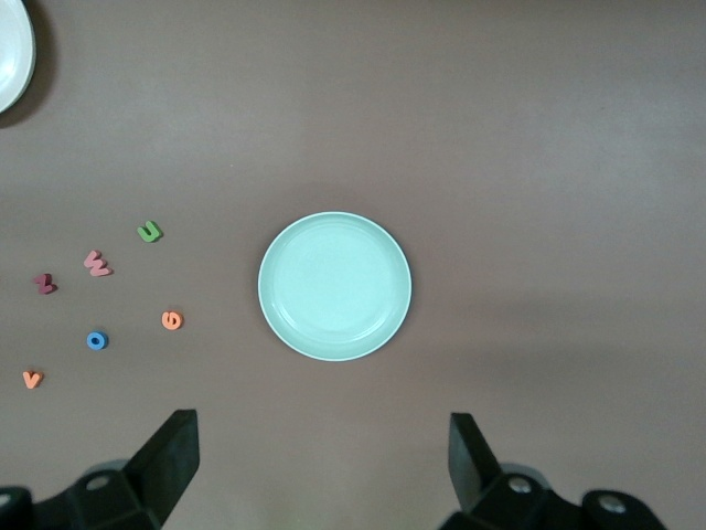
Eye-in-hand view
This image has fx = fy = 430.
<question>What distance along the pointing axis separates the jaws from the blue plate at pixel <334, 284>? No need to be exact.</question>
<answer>16 inches</answer>
